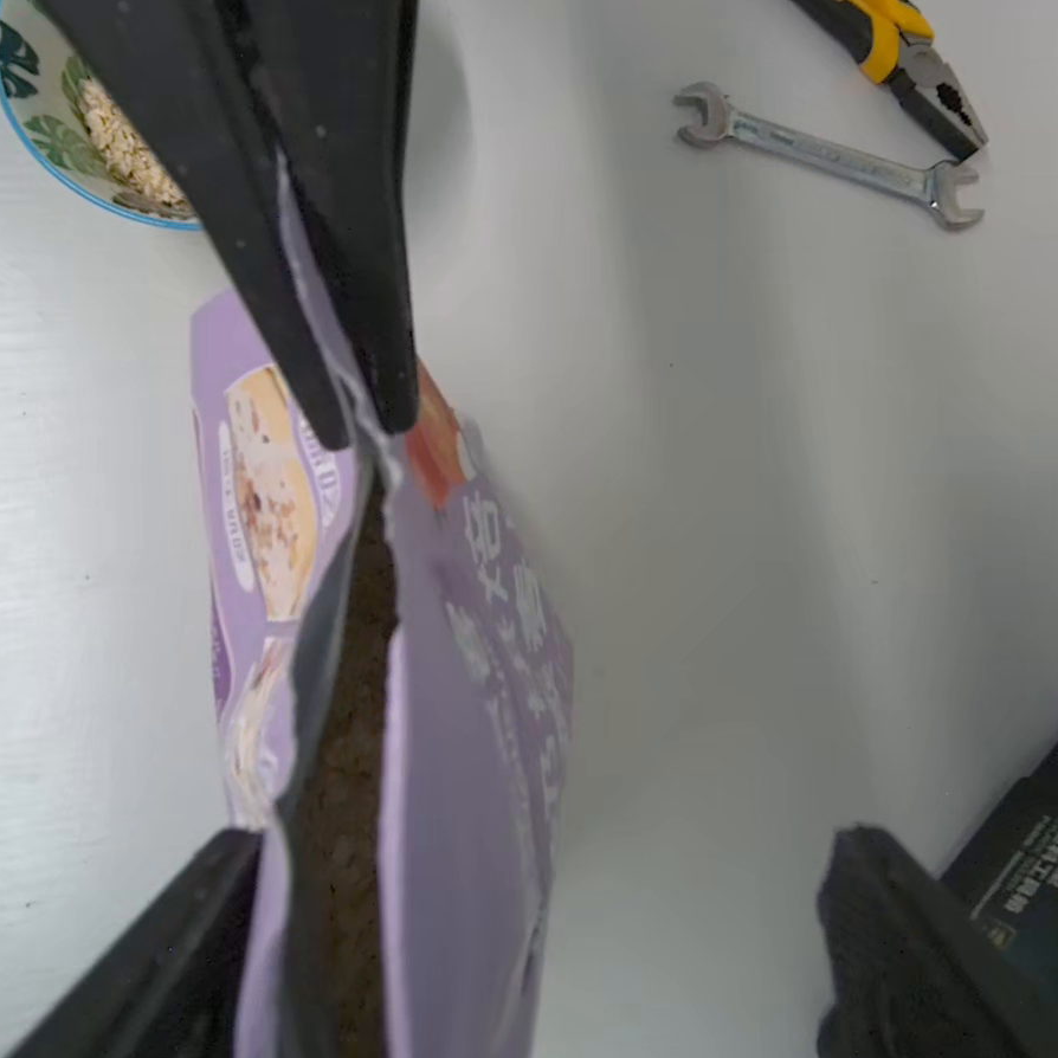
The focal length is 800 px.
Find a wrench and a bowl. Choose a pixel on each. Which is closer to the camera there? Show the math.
Wrench: pixel (824, 150), depth ≈ 35.9 cm
Bowl: pixel (34, 88), depth ≈ 25.7 cm
Compare the depths: 25.7 < 35.9
Closer to the camera: bowl
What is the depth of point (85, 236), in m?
0.296
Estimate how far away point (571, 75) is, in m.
0.346
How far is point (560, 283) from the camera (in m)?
0.328
